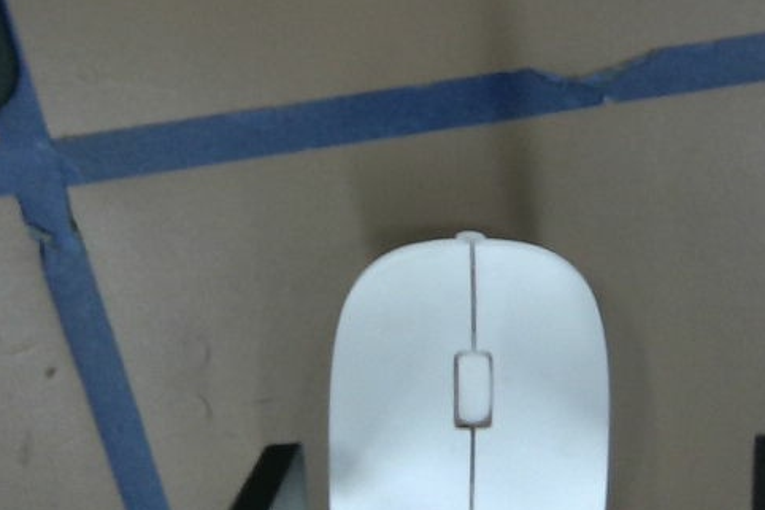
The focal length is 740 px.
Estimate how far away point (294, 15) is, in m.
0.14
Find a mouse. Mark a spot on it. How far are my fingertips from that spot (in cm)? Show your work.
Where the fingertips would meet: pixel (524, 455), depth ≈ 16.0 cm
Mouse: pixel (472, 410), depth ≈ 14.7 cm
Forward = object depth − fingertip depth = 14.7 − 16.0 = -1.3 cm
Right of the fingertips ≈ -1.1 cm
Down from the fingertips ≈ -1.3 cm
Total distance = √(forward² + right² + down²) = √((-1.3)² + (-1.1)² + (-1.3)²) = 2.1 cm
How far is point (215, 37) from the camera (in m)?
0.14
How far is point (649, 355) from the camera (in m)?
0.17
